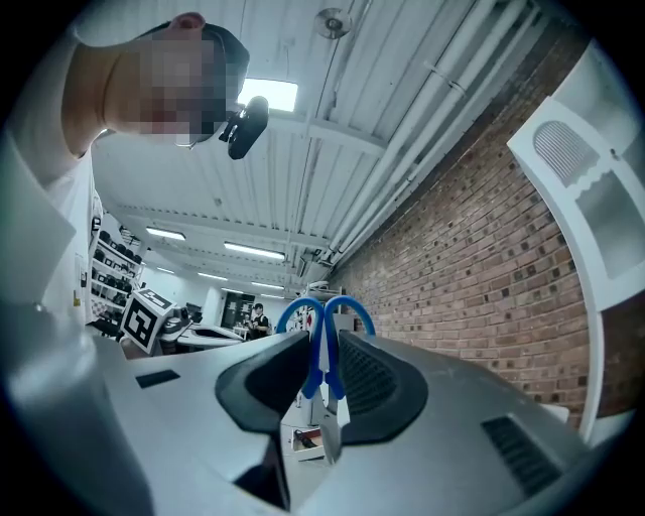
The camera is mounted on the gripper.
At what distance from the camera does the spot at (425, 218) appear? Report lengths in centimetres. 113.4 centimetres.
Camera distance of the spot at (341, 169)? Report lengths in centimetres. 160.6 centimetres.
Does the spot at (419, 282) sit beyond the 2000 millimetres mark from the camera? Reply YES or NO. NO.
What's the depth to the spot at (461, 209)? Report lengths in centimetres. 80.7 centimetres.
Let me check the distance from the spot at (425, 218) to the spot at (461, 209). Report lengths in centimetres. 33.4 centimetres.
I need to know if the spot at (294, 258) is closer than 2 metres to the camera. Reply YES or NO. NO.
